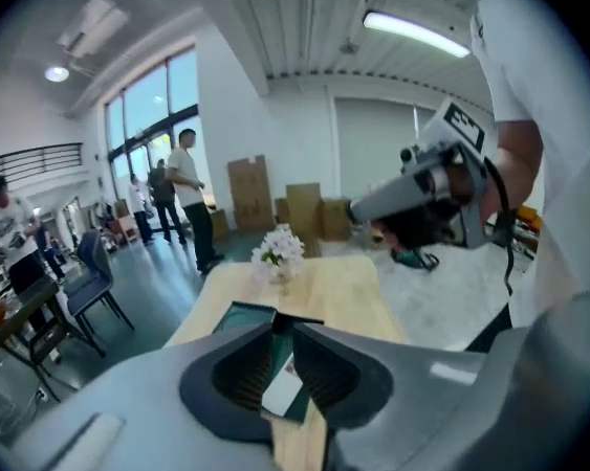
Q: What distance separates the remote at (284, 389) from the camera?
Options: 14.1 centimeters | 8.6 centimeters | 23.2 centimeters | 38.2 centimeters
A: 23.2 centimeters
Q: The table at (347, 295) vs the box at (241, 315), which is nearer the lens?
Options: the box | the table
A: the box
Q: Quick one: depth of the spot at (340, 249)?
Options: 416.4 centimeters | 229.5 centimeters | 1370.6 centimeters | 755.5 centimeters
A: 229.5 centimeters
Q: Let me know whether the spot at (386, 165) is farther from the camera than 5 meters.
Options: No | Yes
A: No
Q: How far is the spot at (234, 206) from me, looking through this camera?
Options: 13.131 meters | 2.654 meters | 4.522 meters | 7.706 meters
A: 2.654 meters
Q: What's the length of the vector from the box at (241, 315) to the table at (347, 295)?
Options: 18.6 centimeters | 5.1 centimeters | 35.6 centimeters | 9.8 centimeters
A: 35.6 centimeters
